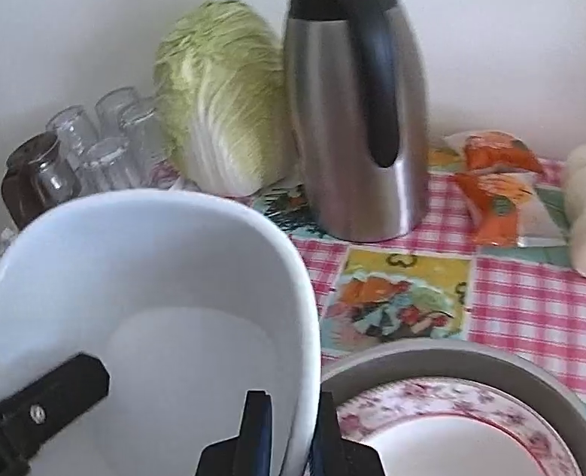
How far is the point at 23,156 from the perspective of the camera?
1.648ft

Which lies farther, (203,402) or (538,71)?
(538,71)

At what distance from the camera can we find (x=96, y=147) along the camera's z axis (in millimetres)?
498

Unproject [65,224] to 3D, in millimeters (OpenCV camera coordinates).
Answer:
(-71, -5, 133)

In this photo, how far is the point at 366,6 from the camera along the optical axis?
0.878 ft

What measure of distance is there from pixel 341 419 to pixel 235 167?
0.283m

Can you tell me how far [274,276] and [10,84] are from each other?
832mm

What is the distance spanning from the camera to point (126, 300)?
6.28 inches

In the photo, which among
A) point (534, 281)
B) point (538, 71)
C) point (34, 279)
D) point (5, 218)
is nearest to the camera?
point (34, 279)

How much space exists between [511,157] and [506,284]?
0.146 metres

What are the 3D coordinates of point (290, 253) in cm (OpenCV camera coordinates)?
(-0.1, 0.4, 11.9)

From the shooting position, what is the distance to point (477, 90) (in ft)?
1.629

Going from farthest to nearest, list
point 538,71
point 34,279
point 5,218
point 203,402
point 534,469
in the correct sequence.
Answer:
1. point 5,218
2. point 538,71
3. point 534,469
4. point 203,402
5. point 34,279

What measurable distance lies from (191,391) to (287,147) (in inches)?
13.90

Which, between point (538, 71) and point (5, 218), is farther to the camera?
point (5, 218)

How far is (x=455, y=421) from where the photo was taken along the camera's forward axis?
0.260 metres

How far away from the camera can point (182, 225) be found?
0.138 metres

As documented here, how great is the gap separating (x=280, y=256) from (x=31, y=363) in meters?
0.094

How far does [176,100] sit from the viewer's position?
16.24 inches

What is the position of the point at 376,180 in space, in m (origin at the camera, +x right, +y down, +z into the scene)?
(0.073, -0.050, 0.399)

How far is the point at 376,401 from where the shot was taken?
0.263m

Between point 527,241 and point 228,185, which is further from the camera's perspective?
point 228,185

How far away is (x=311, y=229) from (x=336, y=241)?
33 mm
